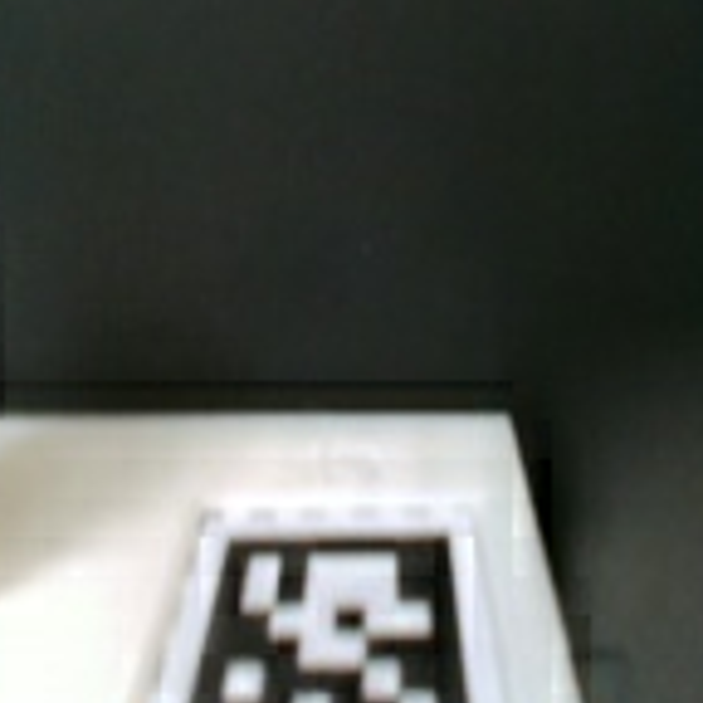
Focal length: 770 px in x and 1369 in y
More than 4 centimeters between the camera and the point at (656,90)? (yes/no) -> yes
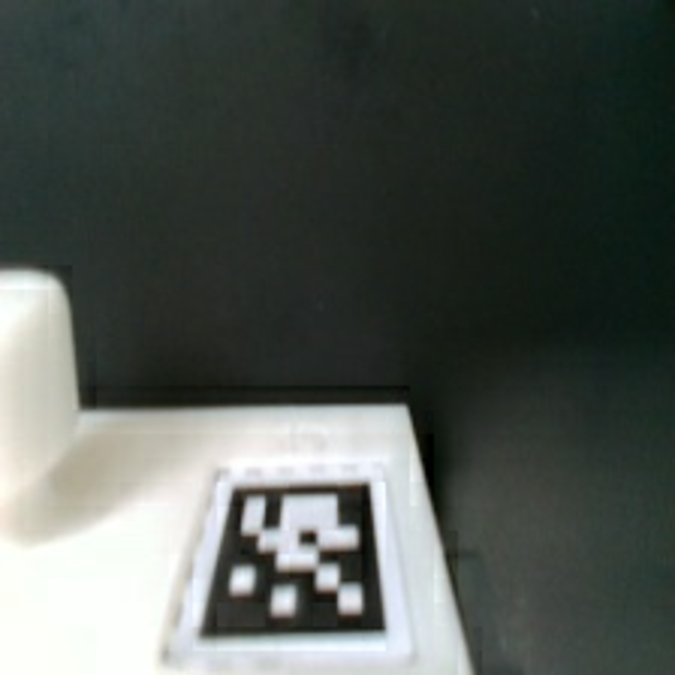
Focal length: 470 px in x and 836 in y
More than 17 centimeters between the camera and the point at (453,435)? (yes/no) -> no
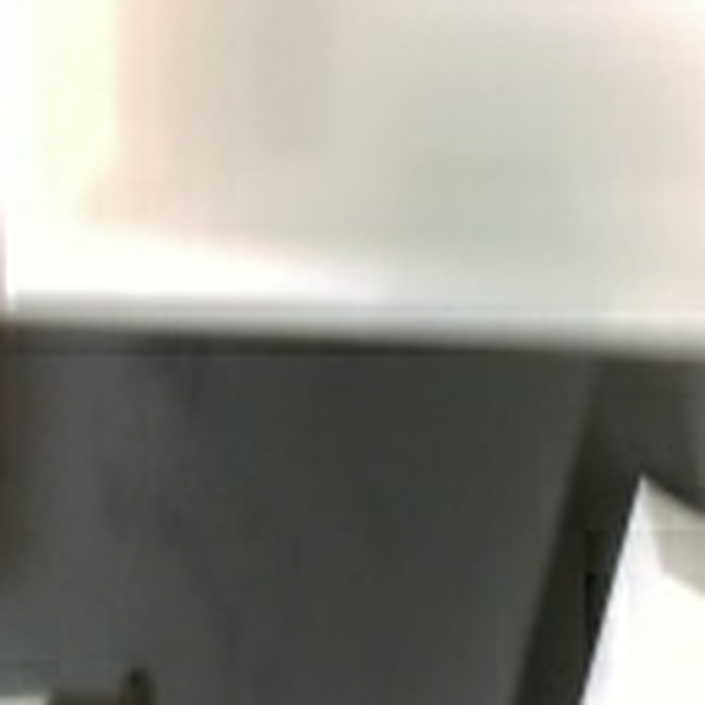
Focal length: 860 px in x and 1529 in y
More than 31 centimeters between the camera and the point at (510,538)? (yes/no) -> no
